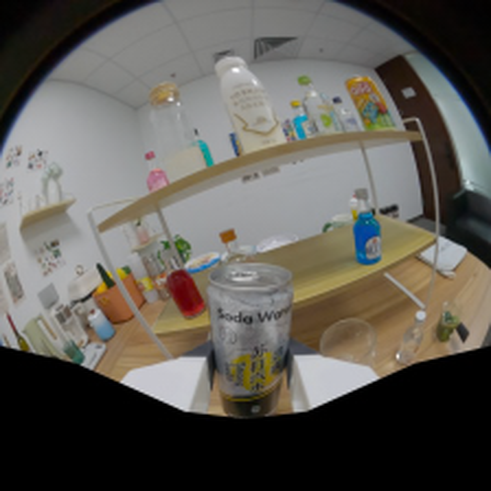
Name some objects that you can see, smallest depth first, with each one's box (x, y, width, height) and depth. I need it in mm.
1. clear bottle with green cap: [298, 75, 42, 59]; 165 mm
2. white bottle: [215, 57, 72, 96]; 165 mm
3. glass jar with cork lid: [149, 81, 57, 101]; 179 mm
4. clear glass bowl: [320, 318, 57, 48]; 187 mm
5. blue bottle: [353, 189, 28, 76]; 205 mm
6. clear plastic bottle: [219, 228, 29, 35]; 221 mm
7. red liquid bottle: [164, 256, 42, 62]; 234 mm
8. white bottle: [333, 96, 29, 36]; 244 mm
9. clear plastic bottle: [292, 101, 24, 39]; 259 mm
10. pink bottle: [145, 151, 24, 42]; 293 mm
11. blue bottle: [88, 309, 28, 33]; 482 mm
12. orange basket: [92, 274, 53, 50]; 571 mm
13. white bottle: [127, 252, 31, 50]; 663 mm
14. clear plastic bottle: [142, 254, 27, 46]; 666 mm

